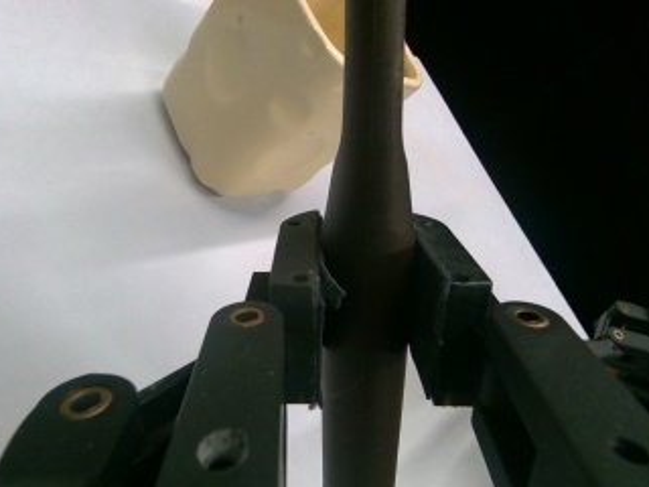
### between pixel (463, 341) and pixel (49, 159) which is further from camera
pixel (49, 159)

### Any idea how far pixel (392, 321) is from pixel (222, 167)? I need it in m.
0.155m

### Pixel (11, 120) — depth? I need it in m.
0.188m

